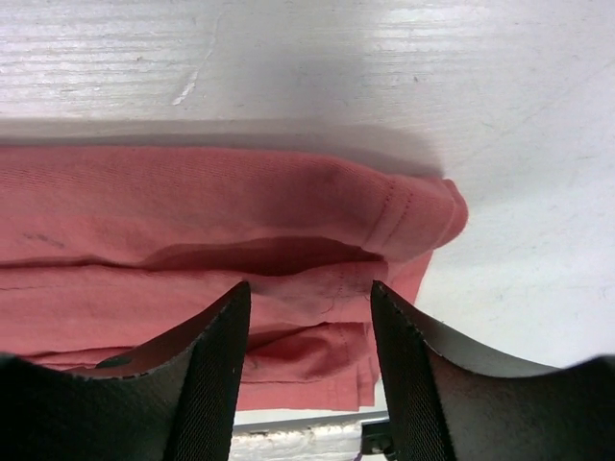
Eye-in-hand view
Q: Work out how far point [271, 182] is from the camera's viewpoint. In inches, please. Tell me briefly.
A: In this image, the depth of point [271, 182] is roughly 4.7 inches.
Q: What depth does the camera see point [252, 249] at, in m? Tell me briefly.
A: The distance between the lens and point [252, 249] is 0.153 meters.
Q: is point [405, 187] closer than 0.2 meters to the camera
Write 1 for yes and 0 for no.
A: 1
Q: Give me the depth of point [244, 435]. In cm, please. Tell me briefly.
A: Point [244, 435] has a depth from the camera of 33.9 centimeters.
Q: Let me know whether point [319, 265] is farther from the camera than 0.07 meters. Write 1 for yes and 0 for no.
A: 1
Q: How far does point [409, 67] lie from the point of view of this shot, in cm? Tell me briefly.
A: Looking through the camera, point [409, 67] is about 11.3 centimeters away.
